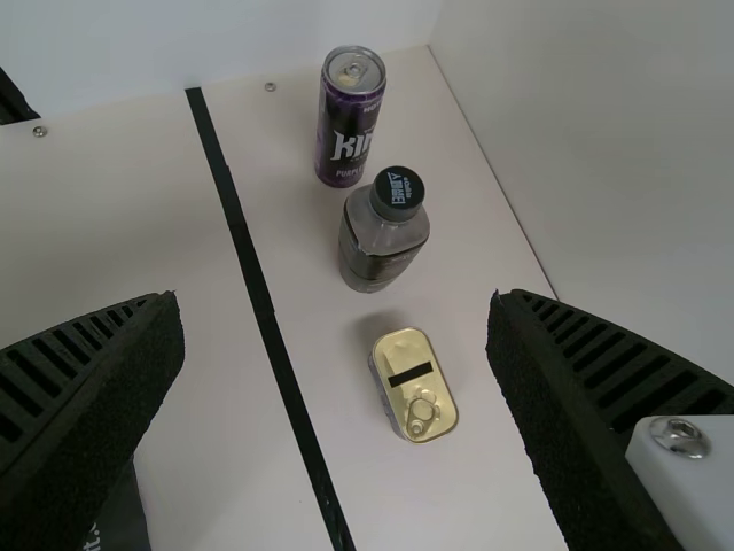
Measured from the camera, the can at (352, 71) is 38.5 cm away.
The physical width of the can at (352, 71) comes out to 5.3 cm.
